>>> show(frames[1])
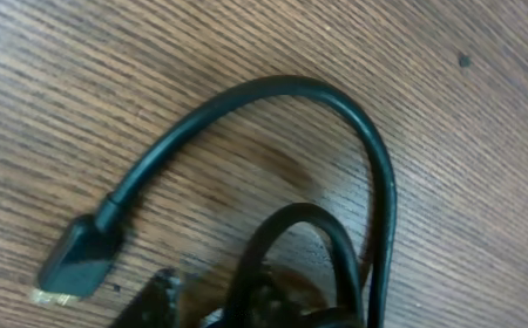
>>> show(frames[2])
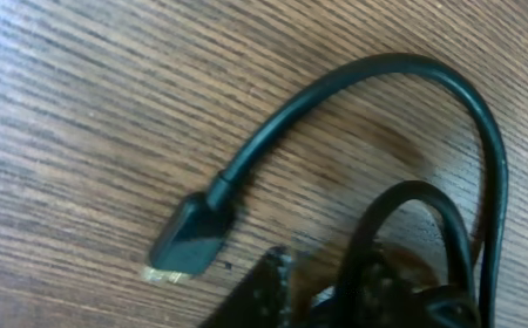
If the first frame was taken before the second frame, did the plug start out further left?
yes

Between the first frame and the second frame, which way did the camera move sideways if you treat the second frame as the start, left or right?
right

